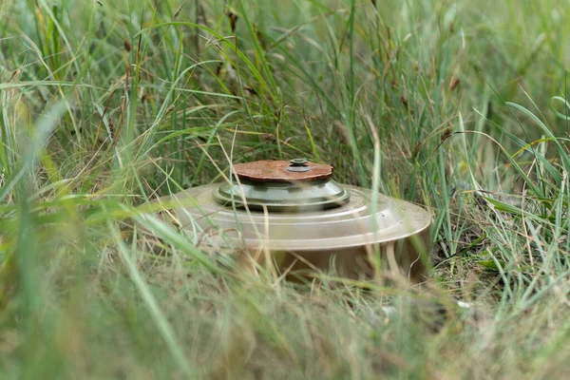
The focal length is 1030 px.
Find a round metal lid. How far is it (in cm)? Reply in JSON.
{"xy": [303, 225], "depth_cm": 118.6}
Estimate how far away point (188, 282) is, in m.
1.07
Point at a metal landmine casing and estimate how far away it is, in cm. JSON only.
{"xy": [307, 220], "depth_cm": 119.5}
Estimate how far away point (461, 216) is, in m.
1.41
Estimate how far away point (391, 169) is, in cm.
147.5
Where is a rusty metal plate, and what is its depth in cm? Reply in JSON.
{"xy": [280, 172], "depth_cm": 127.2}
